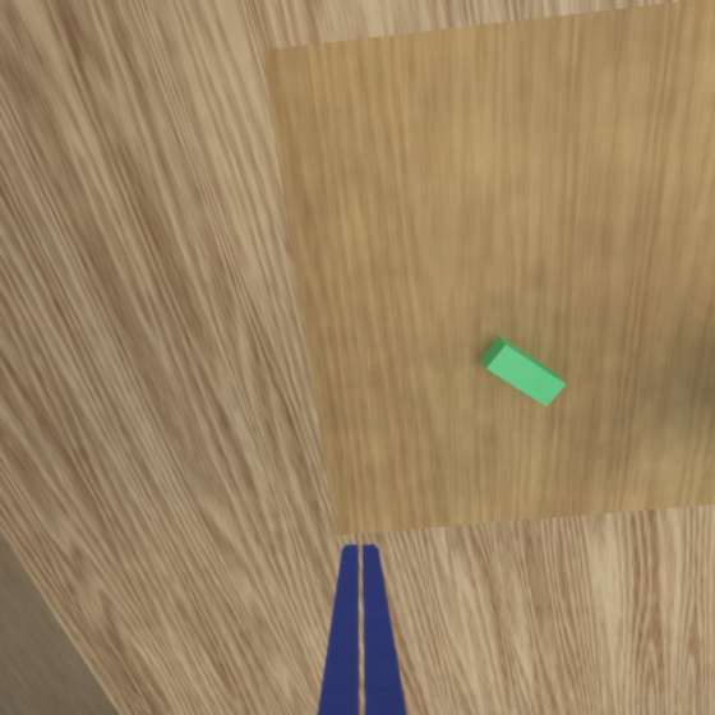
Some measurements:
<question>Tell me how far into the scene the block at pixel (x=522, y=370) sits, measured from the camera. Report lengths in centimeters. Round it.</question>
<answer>approximately 35 cm</answer>
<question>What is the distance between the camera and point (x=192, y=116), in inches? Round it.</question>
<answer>approximately 12 in</answer>
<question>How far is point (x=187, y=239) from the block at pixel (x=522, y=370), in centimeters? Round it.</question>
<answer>approximately 22 cm</answer>
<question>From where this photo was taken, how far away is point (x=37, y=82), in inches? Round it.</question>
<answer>approximately 12 in</answer>
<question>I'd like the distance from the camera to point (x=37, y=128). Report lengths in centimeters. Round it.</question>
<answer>approximately 30 cm</answer>
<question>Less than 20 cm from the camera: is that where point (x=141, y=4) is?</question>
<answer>no</answer>
